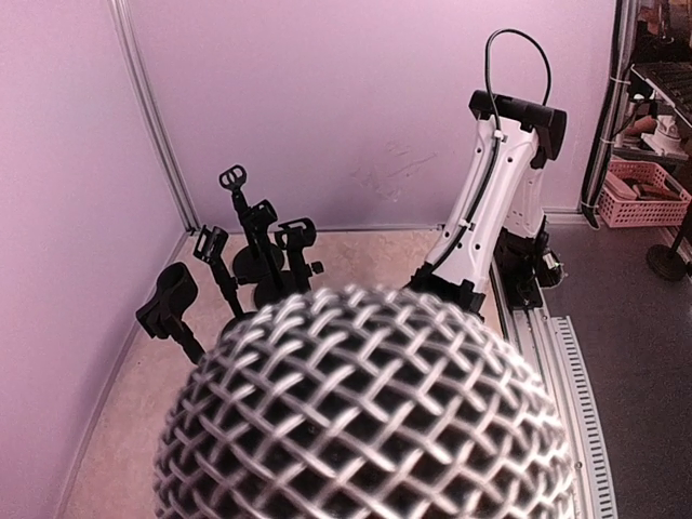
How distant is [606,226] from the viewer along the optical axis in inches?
30.87

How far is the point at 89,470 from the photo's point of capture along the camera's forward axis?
0.469 meters

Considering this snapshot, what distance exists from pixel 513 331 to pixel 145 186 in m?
0.814

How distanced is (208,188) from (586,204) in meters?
0.943

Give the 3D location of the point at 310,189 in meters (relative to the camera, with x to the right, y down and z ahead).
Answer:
(-0.086, -0.166, 0.889)

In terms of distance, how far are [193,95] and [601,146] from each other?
36.08 inches

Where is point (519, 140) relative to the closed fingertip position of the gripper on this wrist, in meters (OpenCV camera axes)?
(0.177, -0.175, 0.260)

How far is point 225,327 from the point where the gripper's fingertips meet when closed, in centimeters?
64.2

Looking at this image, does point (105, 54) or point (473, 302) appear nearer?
point (473, 302)

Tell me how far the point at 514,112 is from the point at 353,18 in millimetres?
417

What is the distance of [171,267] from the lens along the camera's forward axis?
1.499ft

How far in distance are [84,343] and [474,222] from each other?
0.663 m

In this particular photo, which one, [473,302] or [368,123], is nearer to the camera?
[473,302]

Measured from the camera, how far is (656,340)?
54.2 centimetres

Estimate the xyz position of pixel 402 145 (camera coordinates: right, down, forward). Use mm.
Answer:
(119, -246, 790)

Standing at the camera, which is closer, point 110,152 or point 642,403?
point 642,403

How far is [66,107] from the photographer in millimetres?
508

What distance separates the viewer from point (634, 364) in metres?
0.518

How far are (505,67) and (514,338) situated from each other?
51.7 centimetres

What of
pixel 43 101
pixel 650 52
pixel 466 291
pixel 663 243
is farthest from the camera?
pixel 663 243

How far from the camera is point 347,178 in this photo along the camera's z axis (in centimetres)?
86.0

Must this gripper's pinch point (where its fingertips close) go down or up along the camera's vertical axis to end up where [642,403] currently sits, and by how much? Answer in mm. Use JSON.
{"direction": "down", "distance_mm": 184}

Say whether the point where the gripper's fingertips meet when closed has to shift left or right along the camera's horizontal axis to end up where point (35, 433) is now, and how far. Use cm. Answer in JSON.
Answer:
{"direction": "left", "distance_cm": 49.6}

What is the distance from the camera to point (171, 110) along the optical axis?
76.3 cm

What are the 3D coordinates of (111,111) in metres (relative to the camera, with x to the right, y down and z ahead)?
(-0.477, -0.301, 0.634)

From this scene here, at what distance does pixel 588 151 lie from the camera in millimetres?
738

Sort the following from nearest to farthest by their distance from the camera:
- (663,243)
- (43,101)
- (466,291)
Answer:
(466,291), (43,101), (663,243)
